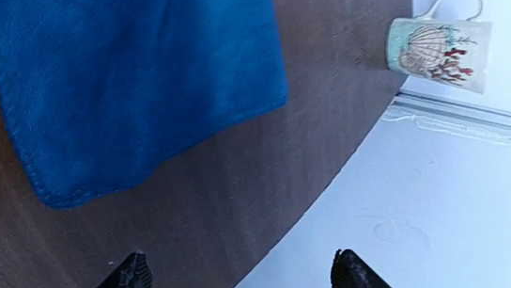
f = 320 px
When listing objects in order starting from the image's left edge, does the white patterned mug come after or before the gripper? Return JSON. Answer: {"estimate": "after"}
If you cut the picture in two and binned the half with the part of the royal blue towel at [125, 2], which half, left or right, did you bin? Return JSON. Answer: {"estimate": "left"}
